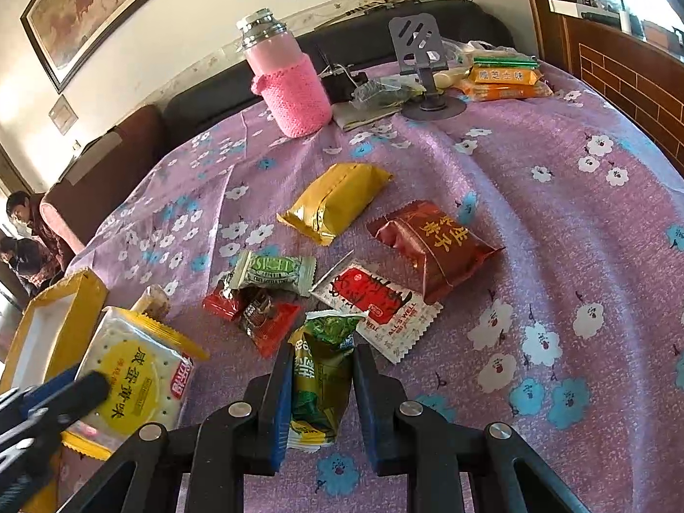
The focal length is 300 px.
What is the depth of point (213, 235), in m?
0.28
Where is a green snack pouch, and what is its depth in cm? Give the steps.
Location: (275, 273)
Endpoints: (235, 268), (313, 277)
Span in the image = sqrt((313 - 235)**2 + (277 - 268)**2) = 79 px
True span ~ 5.5 cm
Depth = focal length * true span / span in the image = 300 * 5.5 / 79 = 20.9 cm
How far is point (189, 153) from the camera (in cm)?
57.1
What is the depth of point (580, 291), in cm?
11.6
